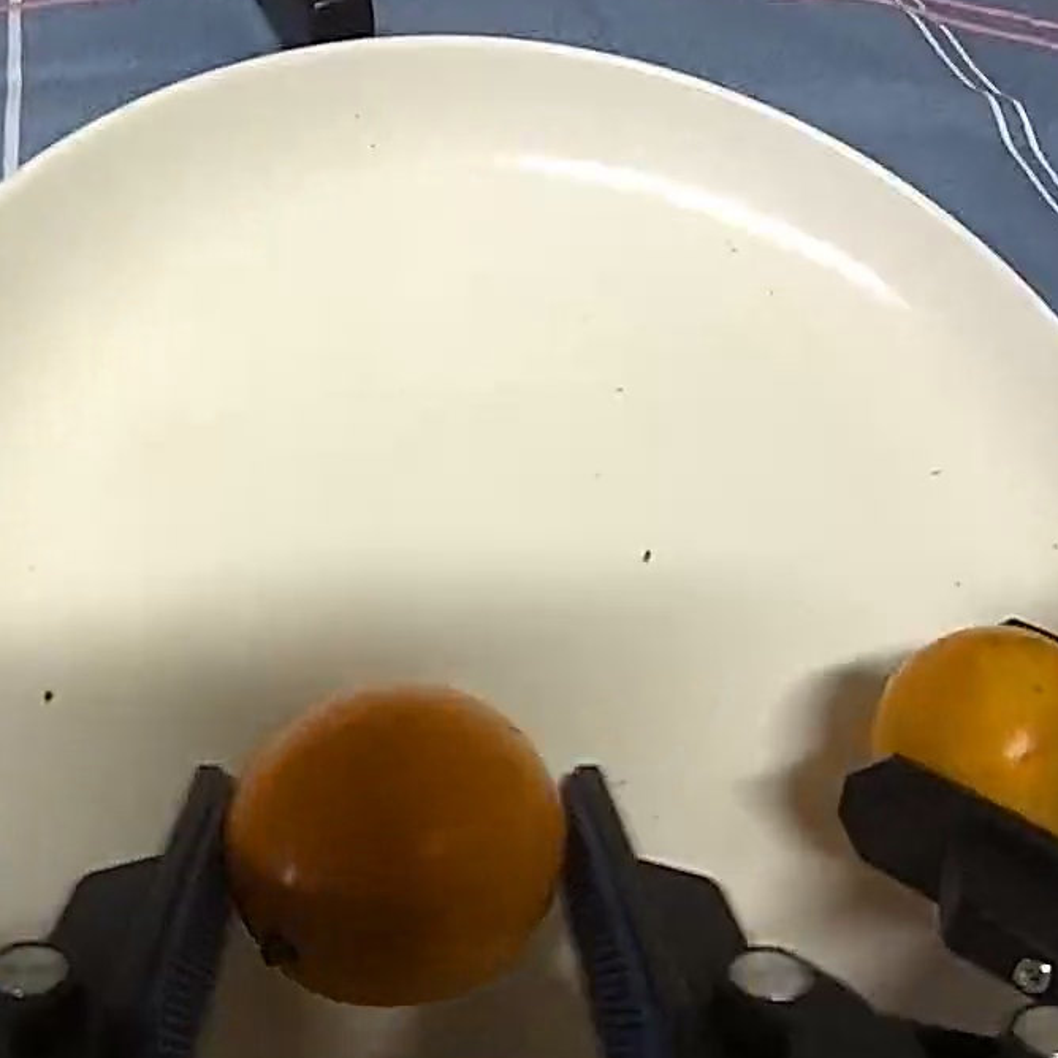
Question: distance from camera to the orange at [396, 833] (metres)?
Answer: 0.096

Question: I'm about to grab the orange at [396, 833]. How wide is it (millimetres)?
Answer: 38

